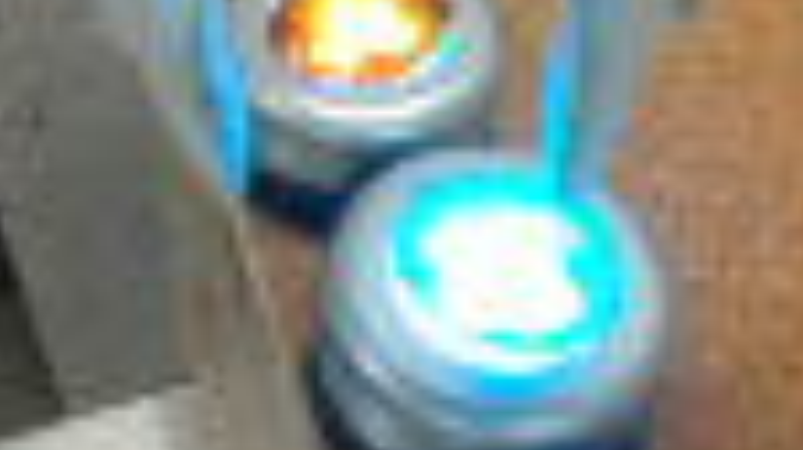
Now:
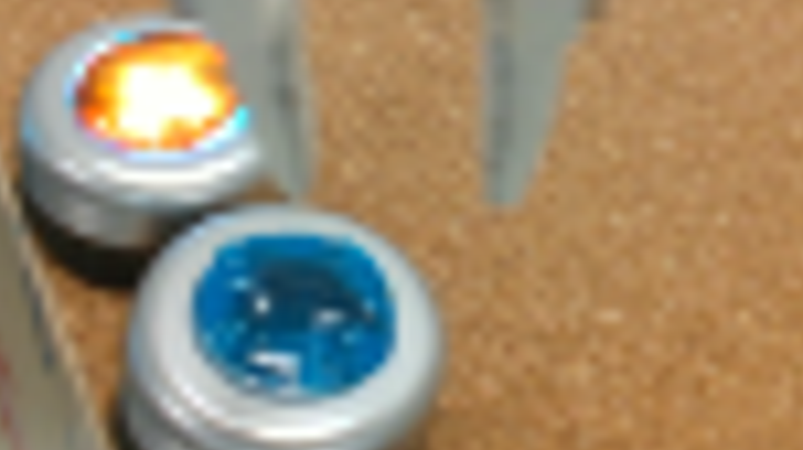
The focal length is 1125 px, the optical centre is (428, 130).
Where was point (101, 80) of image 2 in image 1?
[295, 10]
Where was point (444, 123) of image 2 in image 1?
[669, 62]
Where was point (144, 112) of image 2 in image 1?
[342, 43]
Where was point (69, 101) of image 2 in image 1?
[263, 33]
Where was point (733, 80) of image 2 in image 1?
out of view
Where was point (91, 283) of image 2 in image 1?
[281, 220]
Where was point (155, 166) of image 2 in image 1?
[352, 100]
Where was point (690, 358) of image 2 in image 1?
out of view
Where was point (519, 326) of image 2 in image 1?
[755, 294]
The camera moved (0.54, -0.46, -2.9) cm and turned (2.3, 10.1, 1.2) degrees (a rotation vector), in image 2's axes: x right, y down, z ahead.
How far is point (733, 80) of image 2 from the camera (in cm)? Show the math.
Same point in image 1: out of view, so can't triangulate
Estimated depth: about 38.1 cm
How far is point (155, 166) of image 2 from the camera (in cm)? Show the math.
Same point in image 1: (352, 100)
Lens distortion: small
With the camera's turn undone = (352, 100) rotated by (-2.3, -10.1, -1.2) degrees = (148, 149)
Disparity in y = 149 - 166 = -17 px
Pixels from centre = 149 - 130 = 19 px
Depth = (focal length * move down - pixels from centre * move ahead) / disparity = (1125 * (-0.46) - 19 * (-2.9)) / (-17) = (-517.5 - (-55.1)) / (-17) = -462.4 / (-17) = 27.2 cm
